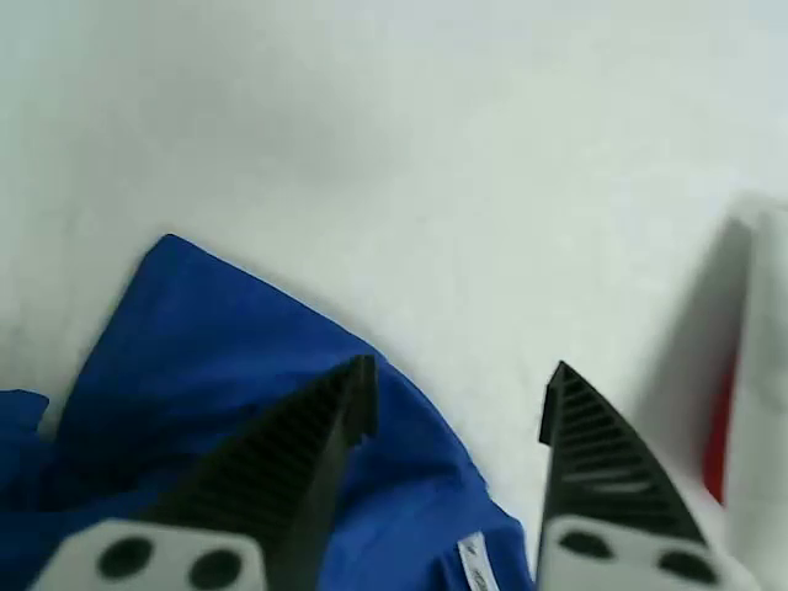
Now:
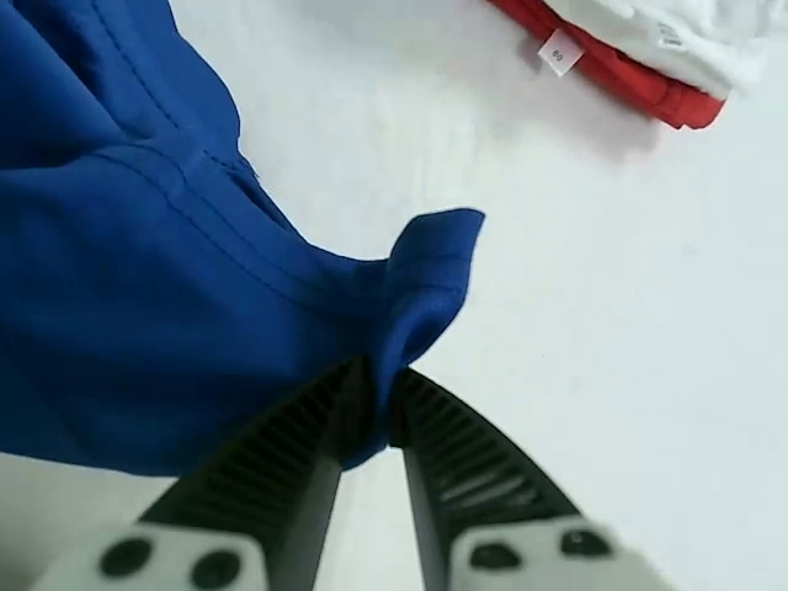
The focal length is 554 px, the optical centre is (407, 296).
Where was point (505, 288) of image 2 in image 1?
out of view
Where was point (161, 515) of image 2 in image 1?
on the gripper
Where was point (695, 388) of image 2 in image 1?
out of view
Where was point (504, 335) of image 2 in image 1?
out of view
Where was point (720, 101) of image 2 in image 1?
out of view
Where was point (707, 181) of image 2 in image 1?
out of view
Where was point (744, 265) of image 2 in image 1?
out of view
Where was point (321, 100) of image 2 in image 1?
out of view
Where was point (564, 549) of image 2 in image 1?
on the gripper
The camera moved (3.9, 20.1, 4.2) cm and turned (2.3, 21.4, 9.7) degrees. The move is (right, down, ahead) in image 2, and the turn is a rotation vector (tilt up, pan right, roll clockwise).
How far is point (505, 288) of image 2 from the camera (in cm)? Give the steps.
In image 1: out of view, so can't triangulate
Estimated depth ~ 22.1 cm
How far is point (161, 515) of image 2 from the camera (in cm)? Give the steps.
In image 1: it moves with the camera, so can't triangulate
Estimated depth ~ 8.4 cm
